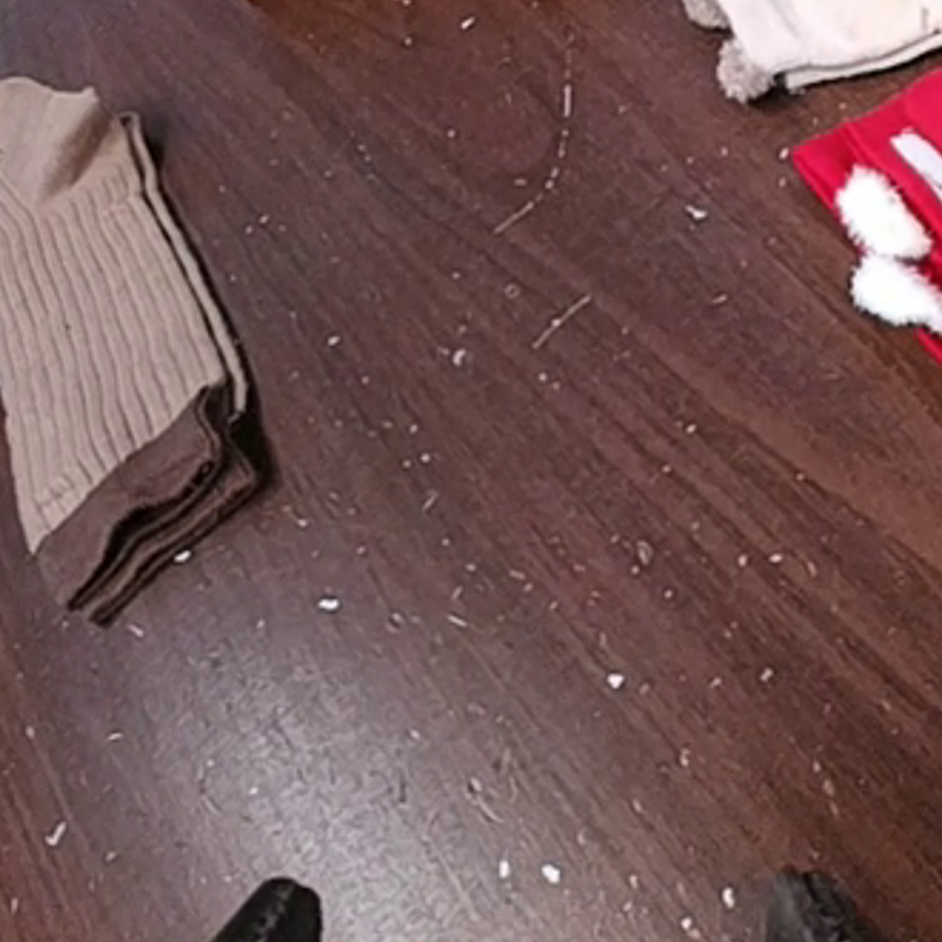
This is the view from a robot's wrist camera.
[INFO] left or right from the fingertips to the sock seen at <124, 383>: Left
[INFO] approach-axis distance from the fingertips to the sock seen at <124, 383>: 190 mm
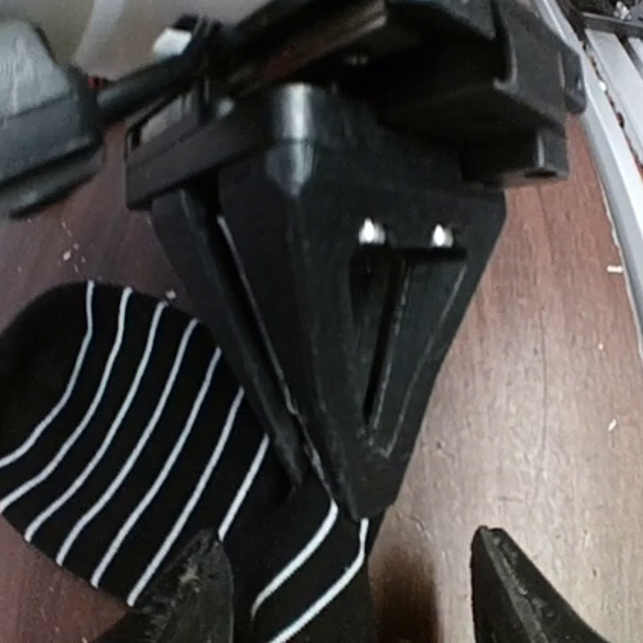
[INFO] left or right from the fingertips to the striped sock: Left
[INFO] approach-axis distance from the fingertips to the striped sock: 38 mm
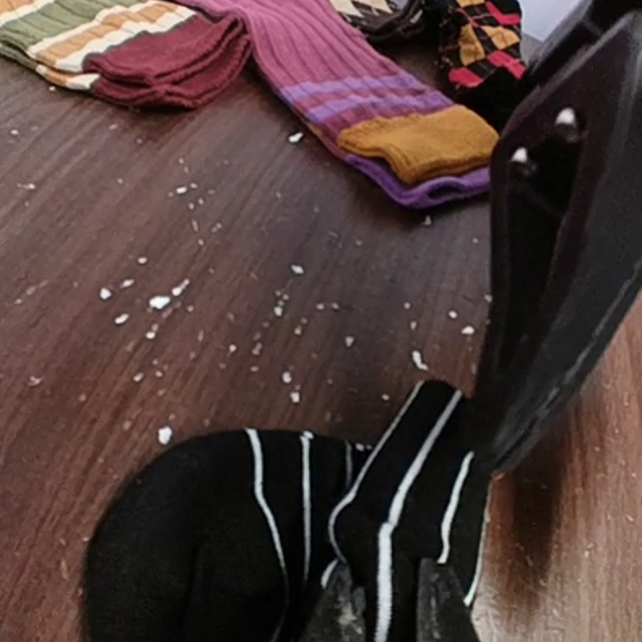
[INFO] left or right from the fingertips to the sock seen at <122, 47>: Left
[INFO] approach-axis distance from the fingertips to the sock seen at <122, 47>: 164 mm
